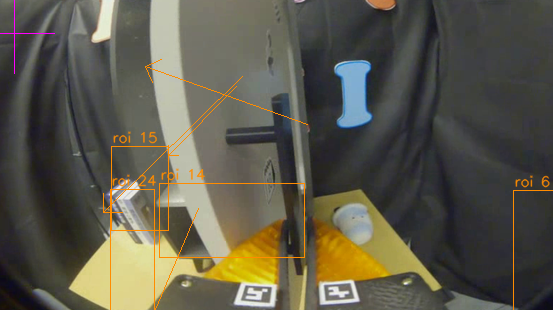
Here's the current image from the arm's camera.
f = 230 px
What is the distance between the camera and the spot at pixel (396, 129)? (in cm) About 95.1 cm
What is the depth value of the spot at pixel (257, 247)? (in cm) About 11.0 cm
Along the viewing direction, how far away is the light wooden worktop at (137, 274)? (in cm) About 58.4 cm
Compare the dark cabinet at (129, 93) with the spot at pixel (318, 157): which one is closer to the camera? The dark cabinet at (129, 93)
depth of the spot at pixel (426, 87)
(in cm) About 86.7 cm
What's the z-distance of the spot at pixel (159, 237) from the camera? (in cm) About 77.1 cm
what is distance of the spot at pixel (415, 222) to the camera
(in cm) About 120.6 cm
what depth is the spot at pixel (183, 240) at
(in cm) About 57.5 cm
